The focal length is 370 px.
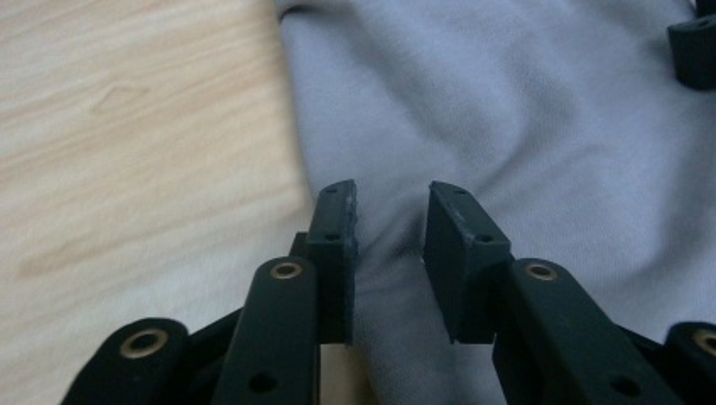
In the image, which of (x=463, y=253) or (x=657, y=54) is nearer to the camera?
(x=463, y=253)

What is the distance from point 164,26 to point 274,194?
0.103 metres

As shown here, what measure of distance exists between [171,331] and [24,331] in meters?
0.078

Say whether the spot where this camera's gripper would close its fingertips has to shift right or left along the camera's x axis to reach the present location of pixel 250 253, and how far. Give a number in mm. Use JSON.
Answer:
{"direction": "left", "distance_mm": 43}

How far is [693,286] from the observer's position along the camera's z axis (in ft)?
0.307

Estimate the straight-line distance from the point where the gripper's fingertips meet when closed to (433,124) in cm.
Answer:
3.8

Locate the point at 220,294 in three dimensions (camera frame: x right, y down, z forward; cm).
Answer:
(-4.1, 2.7, 10.8)

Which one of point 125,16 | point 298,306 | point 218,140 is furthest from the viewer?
point 125,16

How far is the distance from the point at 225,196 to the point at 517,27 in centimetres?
13.5

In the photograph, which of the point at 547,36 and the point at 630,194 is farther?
the point at 547,36

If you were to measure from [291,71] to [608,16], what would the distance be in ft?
0.449

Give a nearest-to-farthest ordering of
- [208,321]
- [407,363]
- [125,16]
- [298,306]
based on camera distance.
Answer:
1. [298,306]
2. [407,363]
3. [208,321]
4. [125,16]

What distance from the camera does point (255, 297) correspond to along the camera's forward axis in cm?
6.3

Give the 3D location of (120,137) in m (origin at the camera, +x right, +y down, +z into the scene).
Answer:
(-0.088, -0.024, 0.134)

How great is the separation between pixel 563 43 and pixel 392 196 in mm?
109

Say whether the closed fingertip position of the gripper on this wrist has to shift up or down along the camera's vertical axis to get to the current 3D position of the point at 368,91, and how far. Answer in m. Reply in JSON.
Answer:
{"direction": "up", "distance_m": 0.047}

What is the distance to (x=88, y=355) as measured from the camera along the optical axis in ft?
0.329

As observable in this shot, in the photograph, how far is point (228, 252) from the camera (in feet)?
0.373

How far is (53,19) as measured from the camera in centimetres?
16.5

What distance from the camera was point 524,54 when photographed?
144 millimetres

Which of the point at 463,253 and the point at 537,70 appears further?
the point at 537,70

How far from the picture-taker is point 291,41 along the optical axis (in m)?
0.145

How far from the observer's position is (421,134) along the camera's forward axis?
120mm

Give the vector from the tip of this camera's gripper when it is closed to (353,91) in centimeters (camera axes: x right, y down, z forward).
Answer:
(-1.1, -4.7, 1.7)

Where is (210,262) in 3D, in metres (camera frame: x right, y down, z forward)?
(-0.045, 0.018, 0.112)

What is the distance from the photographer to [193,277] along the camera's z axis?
0.110 metres
